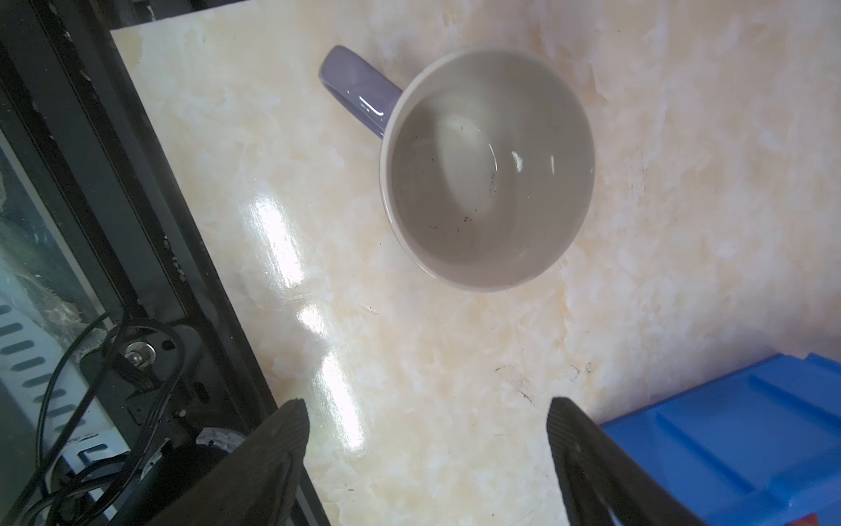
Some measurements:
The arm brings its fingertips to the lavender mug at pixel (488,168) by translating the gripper 45 millimetres to the right, 48 millimetres up and 134 millimetres forward.
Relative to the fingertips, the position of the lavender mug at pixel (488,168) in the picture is higher.
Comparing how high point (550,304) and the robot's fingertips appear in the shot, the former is higher.
